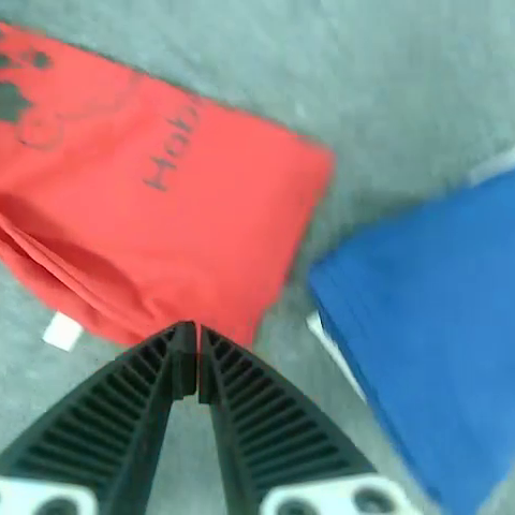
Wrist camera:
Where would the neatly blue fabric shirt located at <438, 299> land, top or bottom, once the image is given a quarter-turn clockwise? bottom
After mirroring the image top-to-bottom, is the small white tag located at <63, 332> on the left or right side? left
